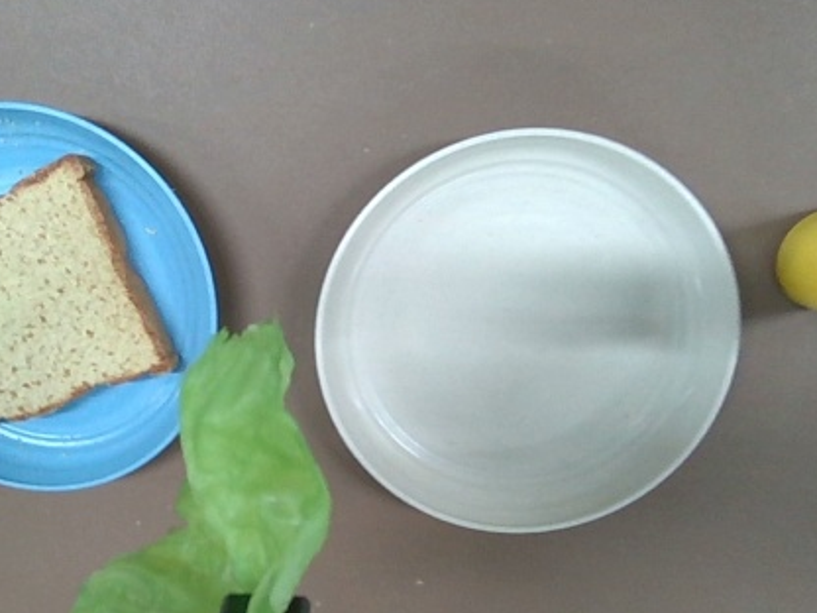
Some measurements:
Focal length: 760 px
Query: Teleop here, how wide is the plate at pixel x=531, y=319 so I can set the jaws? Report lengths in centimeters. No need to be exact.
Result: 20 centimeters.
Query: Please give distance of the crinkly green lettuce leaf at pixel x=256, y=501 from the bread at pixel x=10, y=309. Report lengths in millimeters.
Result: 275 millimeters.
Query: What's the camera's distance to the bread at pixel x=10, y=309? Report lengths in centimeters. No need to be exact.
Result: 39 centimeters.
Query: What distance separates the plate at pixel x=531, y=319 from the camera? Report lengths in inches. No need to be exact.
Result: 15 inches.
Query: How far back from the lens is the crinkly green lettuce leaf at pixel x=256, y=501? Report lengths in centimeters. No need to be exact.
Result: 16 centimeters.
